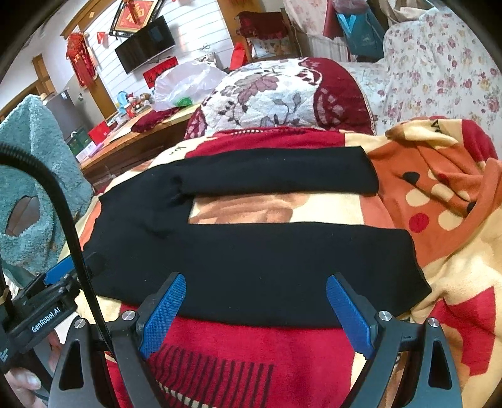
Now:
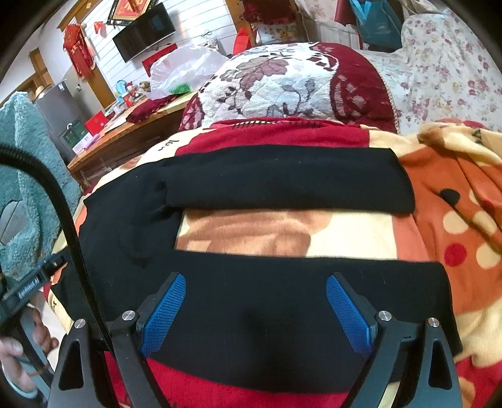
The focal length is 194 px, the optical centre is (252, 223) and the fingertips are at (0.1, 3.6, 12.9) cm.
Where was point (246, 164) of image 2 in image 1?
[244, 162]
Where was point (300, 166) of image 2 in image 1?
[286, 163]
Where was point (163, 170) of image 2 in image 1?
[176, 169]
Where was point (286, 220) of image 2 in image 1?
[274, 200]
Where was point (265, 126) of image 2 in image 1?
[259, 134]
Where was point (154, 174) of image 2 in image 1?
[168, 172]
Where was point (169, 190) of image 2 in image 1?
[183, 182]
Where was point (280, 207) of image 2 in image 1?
[270, 191]
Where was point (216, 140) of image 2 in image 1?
[219, 145]
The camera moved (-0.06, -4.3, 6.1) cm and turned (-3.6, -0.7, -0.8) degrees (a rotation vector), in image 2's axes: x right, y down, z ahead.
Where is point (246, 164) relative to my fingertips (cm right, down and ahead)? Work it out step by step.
In image 1: (244, 162)
Lens distortion: small
Without the rotation = (244, 162) rotated by (3.6, 0.7, 0.8) degrees = (247, 148)
Disparity in y = 148 - 164 = -16 px
Pixels from centre = 148 - 223 = -75 px
Depth = (focal length · move down - pixels from centre · move ahead) / disparity = (194 · (-4.3) - (-75) · 6.1) / (-16) = (-834.2 - (-457.5)) / (-16) = -376.7 / (-16) = 23.5 cm
Right of the camera ≈ -0.7 cm
Down from the camera ≈ -7.4 cm
From the fingertips = (right, down, depth) - fingertips = (-0.7, -7.4, 23.5) - (0.1, 3.6, 12.9) = (-0.8, -11.0, 10.6) cm
Between the fingers? no
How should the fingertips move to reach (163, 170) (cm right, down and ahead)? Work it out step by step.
In image 1: (176, 169)
Lens distortion: too large to triangulate
Estimated depth ≈ 25.0 cm
Right of the camera ≈ -12.8 cm
Down from the camera ≈ -7.6 cm
From the fingertips = (right, down, depth) - fingertips = (-12.8, -7.6, 25.0) - (0.1, 3.6, 12.9) = (-12.9, -11.2, 12.1) cm
Between the fingers? no
